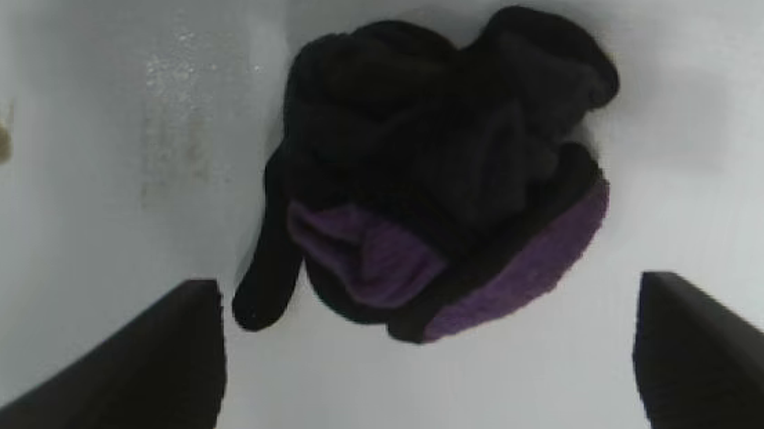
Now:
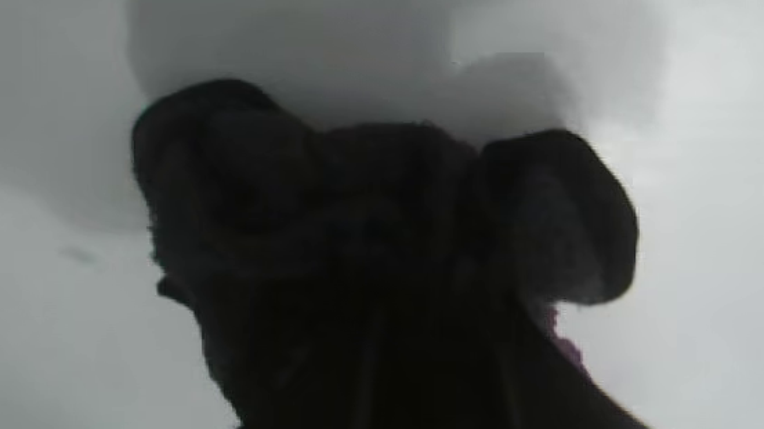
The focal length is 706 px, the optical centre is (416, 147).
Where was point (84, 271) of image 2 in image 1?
out of view
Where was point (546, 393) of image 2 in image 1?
on the gripper
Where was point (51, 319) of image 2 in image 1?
out of view
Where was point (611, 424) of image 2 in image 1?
on the gripper
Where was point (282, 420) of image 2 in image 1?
on the gripper
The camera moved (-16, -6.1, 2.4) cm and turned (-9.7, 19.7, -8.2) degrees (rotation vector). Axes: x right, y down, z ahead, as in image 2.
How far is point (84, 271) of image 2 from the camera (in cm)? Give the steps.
Same point in image 1: out of view, so can't triangulate
Depth by eye ~ 14.4 cm
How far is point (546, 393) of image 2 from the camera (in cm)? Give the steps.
Same point in image 1: it moves with the camera, so can't triangulate
Depth by eye ~ 8.1 cm
